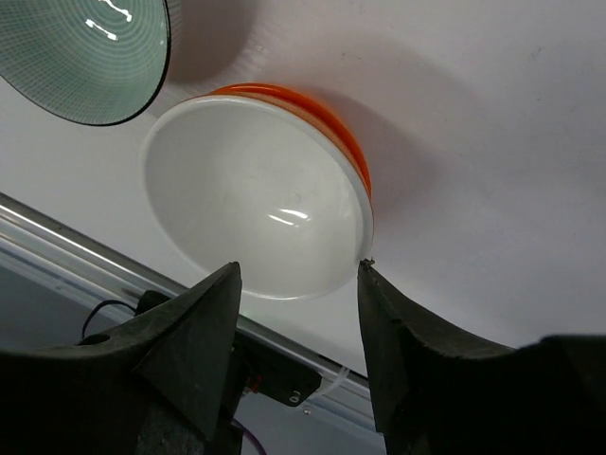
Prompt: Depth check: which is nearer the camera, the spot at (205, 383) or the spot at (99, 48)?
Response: the spot at (205, 383)

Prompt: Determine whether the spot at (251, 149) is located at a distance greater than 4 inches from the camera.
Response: yes

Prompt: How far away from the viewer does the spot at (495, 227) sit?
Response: 9.8 inches

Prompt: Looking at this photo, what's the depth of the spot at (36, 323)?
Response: 17.6 inches

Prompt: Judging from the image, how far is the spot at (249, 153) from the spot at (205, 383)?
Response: 6.0 inches

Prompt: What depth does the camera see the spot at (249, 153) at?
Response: 8.9 inches

